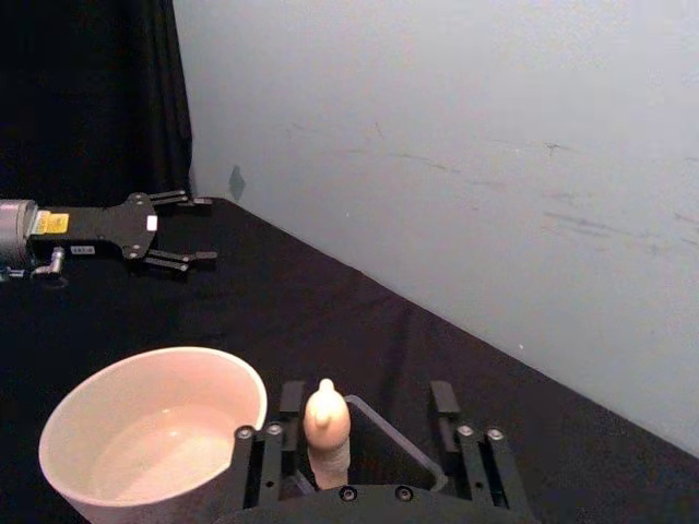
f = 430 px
Prompt: I'd like the distance from the camera to the spot at pixel (499, 145). (in inches) No need to be exact.
Response: 16

Prompt: How much further from the lens than the spot at pixel (181, 346) is the spot at pixel (273, 97)? (in inches) No need to be exact.
Response: 9

Prompt: closer one? the spot at pixel (24, 491) / the spot at pixel (410, 105)
Response: spot at pixel (24, 491)

Prompt: How far off is the spot at pixel (273, 97) from the spot at pixel (410, 105)? (in inches) No need to be exact.
Response: 11

Prompt: From where this photo was taken, how far away is the spot at pixel (406, 223)? (in inches) No need to be exact.
Response: 21

Prompt: distance the spot at pixel (499, 145) and the spot at pixel (101, 274)
(in inches) No need to be exact.
Response: 21

Prompt: For this image, determine the depth of the spot at pixel (101, 274). (in inches) No need to be exact.
Response: 23

